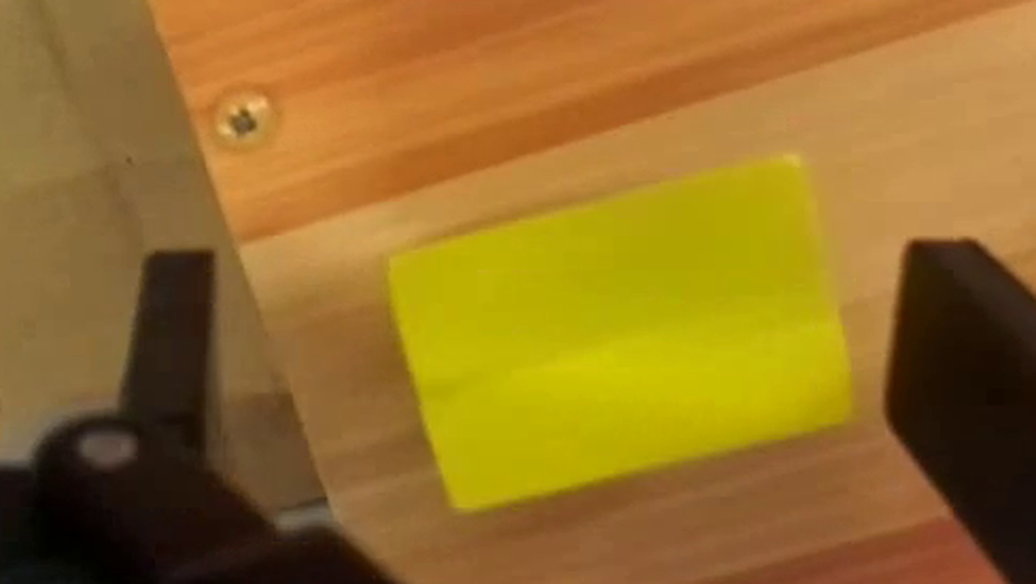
The picture puts the yellow block at a depth of 193 millimeters.
At its longest, the yellow block measures roughly 53 millimeters.
For the yellow block, the width is 36 millimeters.
